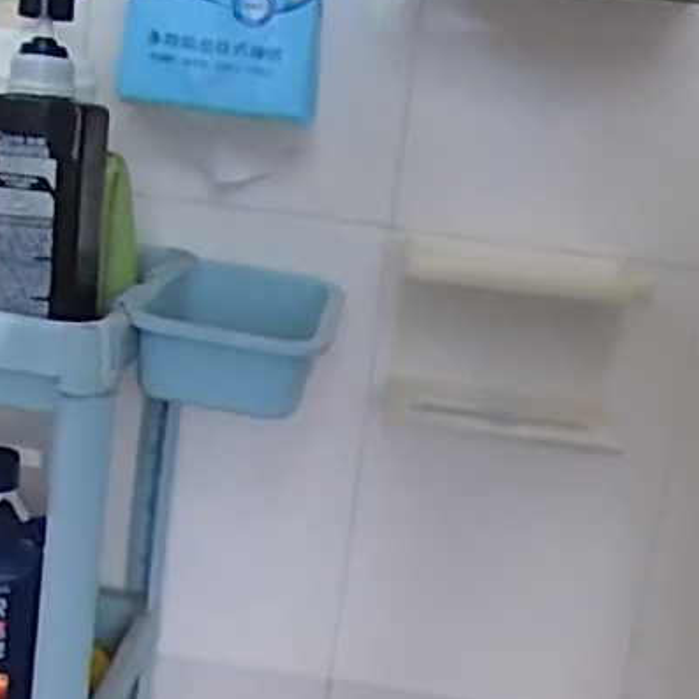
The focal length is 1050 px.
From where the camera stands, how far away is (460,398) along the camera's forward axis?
80.8cm

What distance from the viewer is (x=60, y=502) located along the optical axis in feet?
2.097

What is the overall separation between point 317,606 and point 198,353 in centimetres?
41.7

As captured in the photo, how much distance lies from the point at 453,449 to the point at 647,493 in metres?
0.171

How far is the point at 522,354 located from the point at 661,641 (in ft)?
0.877

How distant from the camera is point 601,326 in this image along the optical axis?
0.822m

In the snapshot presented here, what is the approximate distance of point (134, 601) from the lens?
893mm

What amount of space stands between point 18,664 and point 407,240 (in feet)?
1.331

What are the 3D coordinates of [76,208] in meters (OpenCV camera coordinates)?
(-0.161, -0.083, 0.618)

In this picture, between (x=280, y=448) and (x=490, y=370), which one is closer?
(x=490, y=370)

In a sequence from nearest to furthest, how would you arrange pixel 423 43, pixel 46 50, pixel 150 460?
1. pixel 46 50
2. pixel 423 43
3. pixel 150 460

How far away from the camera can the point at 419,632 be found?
0.855 meters

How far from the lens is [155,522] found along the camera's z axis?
0.888 metres

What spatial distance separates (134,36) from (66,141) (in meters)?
0.139

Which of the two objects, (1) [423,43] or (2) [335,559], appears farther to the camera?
(2) [335,559]

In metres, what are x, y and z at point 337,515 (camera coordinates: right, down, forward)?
(-0.011, 0.148, 0.964)

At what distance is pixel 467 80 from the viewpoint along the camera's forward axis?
0.802m

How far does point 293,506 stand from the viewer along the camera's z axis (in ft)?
3.093

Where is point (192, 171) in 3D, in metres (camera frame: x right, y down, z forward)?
(-0.118, -0.134, 0.787)

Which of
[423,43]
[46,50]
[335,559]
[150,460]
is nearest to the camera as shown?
[46,50]

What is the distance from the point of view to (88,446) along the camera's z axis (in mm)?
626

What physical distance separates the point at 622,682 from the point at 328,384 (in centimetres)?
34.1
